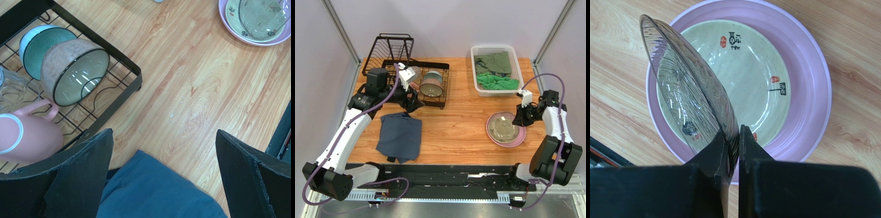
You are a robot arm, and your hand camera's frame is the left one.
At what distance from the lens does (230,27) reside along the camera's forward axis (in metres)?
0.451

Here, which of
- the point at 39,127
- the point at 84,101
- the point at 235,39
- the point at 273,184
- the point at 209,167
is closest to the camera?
the point at 273,184

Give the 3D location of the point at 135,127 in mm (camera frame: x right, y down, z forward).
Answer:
(-19, 40, 418)

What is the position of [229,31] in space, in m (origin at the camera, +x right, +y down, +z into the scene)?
(0.209, -0.193, 0.472)

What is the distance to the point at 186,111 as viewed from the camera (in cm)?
42.4

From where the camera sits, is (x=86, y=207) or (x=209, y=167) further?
(x=209, y=167)

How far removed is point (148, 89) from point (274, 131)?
295 millimetres

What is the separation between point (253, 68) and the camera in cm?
44.6

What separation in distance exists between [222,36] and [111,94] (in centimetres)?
30.3

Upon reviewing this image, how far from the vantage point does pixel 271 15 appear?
470mm

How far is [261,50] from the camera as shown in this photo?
458 millimetres

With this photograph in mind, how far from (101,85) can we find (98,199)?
34.4cm

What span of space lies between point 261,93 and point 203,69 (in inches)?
5.72

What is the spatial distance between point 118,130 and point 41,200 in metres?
0.351

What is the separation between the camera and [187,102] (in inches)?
16.87

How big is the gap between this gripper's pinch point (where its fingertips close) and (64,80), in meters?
0.232

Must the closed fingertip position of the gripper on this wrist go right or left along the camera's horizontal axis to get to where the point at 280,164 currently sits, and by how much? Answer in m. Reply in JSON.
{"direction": "right", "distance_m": 0.044}

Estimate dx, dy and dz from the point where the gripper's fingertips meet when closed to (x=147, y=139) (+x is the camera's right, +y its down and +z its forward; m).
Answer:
(-0.008, 0.044, 0.262)

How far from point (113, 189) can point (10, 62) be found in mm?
339

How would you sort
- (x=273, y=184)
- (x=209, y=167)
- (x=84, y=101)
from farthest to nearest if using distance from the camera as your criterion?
(x=84, y=101), (x=209, y=167), (x=273, y=184)

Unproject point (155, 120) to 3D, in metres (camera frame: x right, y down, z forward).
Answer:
(0.021, 0.025, 0.421)

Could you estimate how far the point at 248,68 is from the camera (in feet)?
1.465

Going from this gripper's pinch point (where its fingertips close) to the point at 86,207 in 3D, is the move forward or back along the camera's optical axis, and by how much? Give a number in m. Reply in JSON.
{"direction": "back", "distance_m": 0.047}

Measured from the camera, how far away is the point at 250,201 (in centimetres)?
8.3

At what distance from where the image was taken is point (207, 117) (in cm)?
42.0

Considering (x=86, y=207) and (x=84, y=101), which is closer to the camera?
(x=86, y=207)

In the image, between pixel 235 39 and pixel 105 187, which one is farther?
pixel 235 39
